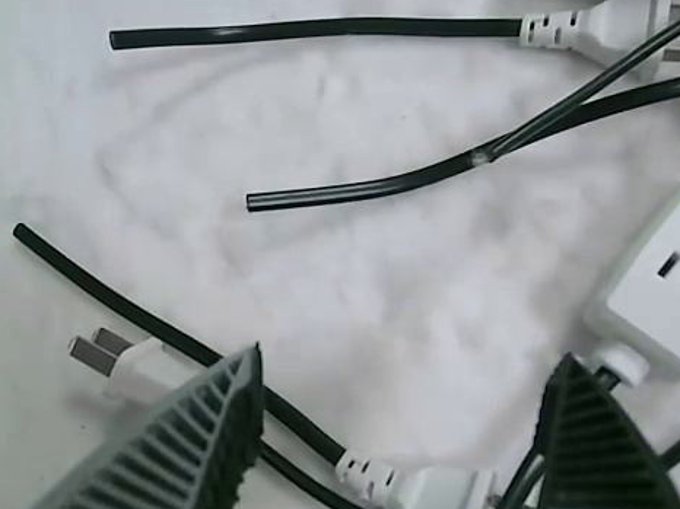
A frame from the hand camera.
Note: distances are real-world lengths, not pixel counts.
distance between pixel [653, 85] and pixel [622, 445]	0.111 m.
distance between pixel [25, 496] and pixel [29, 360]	0.040 m.
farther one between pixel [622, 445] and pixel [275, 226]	Pixel [275, 226].
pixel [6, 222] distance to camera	0.215 m.
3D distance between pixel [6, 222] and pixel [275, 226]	0.094 m.
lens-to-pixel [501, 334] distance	0.177 m.
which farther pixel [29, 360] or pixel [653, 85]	Pixel [29, 360].
